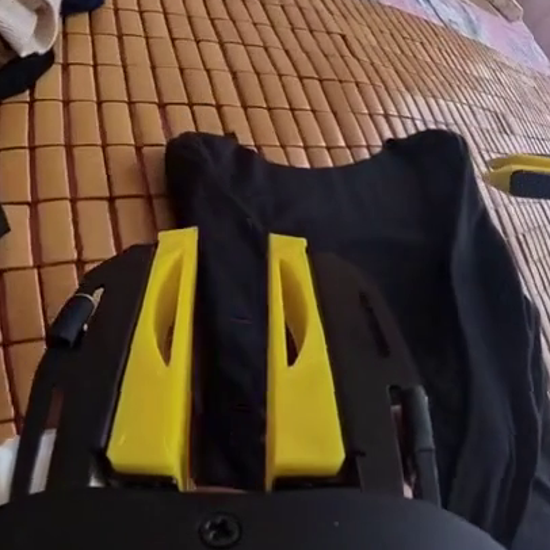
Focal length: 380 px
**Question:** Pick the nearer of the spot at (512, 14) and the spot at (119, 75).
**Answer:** the spot at (119, 75)

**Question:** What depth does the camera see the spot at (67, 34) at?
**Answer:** approx. 23.4 centimeters

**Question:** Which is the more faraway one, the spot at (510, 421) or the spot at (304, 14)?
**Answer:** the spot at (304, 14)

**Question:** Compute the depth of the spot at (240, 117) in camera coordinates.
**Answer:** approx. 28.5 centimeters

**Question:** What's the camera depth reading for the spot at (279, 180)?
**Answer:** approx. 28.1 centimeters

